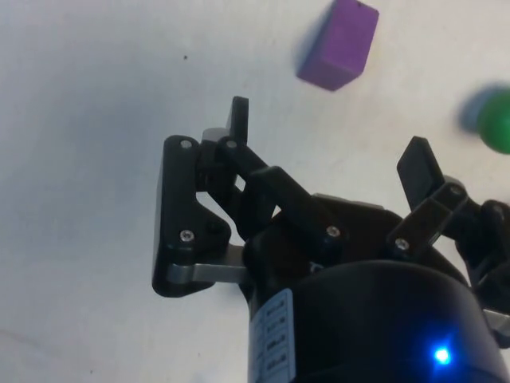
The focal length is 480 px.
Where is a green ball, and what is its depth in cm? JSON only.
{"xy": [498, 120], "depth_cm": 31.3}
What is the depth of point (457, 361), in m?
0.10
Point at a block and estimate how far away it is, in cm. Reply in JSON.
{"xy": [339, 44], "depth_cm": 28.2}
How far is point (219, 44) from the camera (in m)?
0.30
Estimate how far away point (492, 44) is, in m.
0.31
